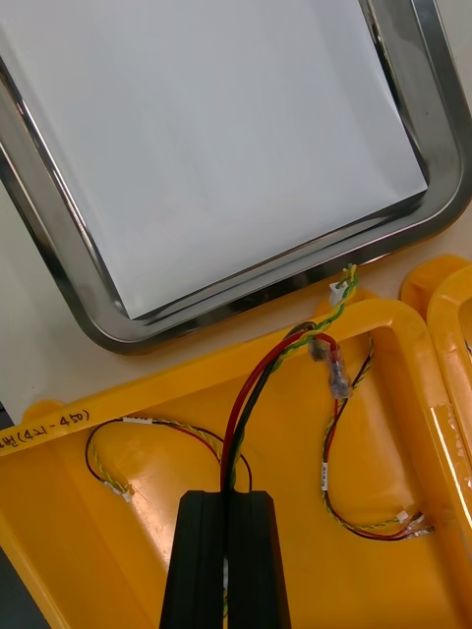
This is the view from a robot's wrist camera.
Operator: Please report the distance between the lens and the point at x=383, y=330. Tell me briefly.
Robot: I'd say 8.1 inches.
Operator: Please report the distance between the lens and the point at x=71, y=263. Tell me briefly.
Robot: I'd say 9.9 inches.
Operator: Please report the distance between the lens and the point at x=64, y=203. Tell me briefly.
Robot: I'd say 10.2 inches.
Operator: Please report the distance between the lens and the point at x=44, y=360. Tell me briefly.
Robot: I'd say 12.1 inches.
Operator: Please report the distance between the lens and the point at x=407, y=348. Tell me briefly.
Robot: I'd say 7.8 inches.
